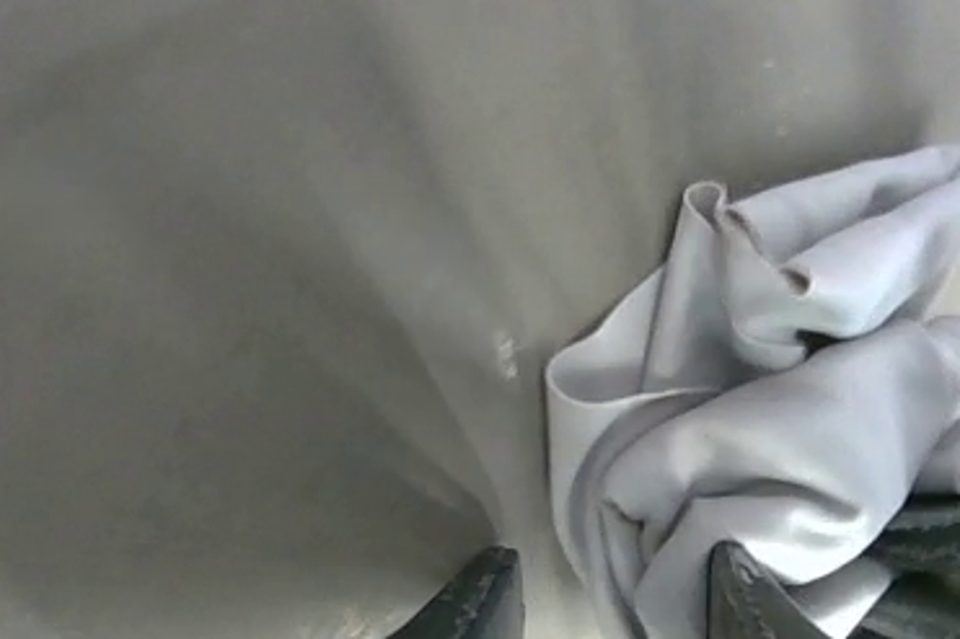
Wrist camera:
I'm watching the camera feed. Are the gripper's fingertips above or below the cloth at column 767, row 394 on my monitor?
Below.
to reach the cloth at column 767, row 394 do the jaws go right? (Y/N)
Y.
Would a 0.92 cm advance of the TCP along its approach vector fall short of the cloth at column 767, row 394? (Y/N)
Y.
